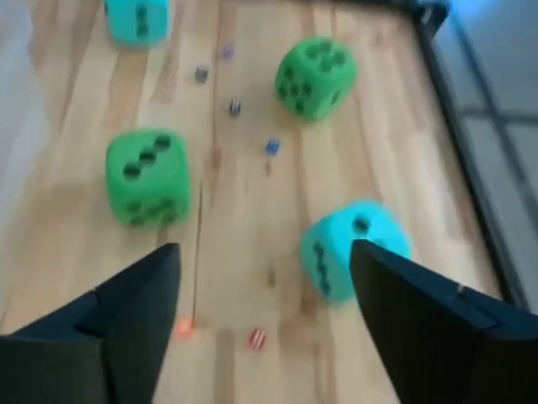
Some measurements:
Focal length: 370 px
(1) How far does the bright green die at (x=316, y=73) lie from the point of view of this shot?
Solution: 45 cm.
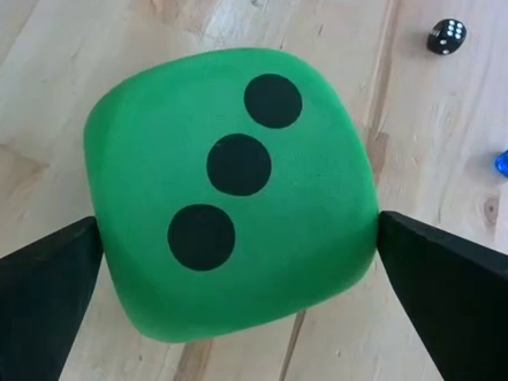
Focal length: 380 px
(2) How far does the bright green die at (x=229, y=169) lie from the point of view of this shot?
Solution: 10 cm.
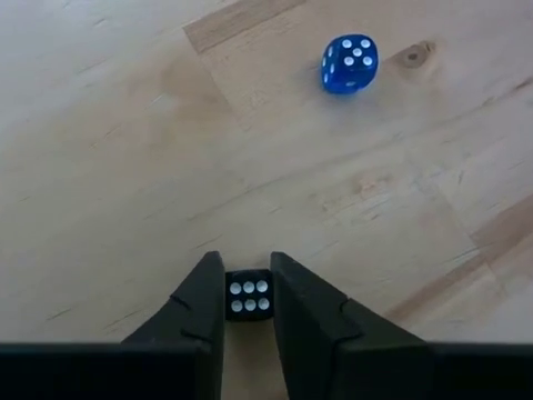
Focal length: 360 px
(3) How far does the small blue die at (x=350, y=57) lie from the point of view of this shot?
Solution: 11 cm.
